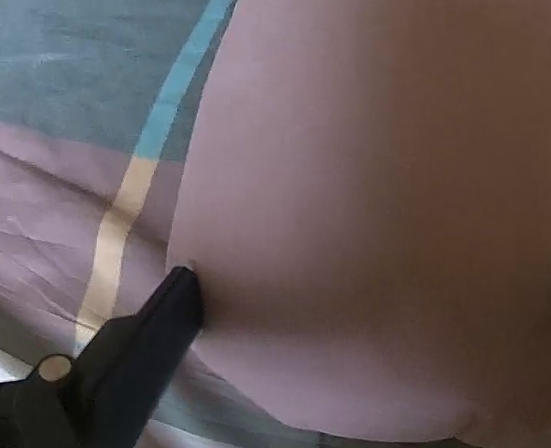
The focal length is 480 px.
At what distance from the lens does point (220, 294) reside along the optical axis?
12.1 centimetres

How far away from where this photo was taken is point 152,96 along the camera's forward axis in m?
0.260

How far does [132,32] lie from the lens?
285 millimetres

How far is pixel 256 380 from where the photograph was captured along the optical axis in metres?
0.122

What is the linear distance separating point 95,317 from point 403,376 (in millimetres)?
144

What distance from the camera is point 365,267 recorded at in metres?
0.112

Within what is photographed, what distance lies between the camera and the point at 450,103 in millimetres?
111

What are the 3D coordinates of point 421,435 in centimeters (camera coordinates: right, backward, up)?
(3.6, -11.7, -5.9)

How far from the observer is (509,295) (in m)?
0.106

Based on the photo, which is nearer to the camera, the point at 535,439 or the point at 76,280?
the point at 535,439

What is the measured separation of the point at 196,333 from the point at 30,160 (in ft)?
0.587

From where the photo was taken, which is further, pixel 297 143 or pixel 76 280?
pixel 76 280

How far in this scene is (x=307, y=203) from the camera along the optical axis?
4.52 inches

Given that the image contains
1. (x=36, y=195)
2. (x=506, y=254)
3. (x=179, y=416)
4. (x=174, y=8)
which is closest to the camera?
(x=506, y=254)

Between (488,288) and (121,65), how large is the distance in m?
0.248

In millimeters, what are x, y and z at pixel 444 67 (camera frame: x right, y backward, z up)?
(43, -111, 40)

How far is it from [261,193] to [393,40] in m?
0.052

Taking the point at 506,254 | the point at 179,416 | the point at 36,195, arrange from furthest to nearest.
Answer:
the point at 36,195 > the point at 179,416 > the point at 506,254

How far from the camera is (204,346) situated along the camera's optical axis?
12.5 cm

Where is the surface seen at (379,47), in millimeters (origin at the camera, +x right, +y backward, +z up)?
(26, -113, 45)

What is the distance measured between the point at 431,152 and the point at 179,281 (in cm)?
6.9

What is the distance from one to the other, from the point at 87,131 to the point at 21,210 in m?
0.058
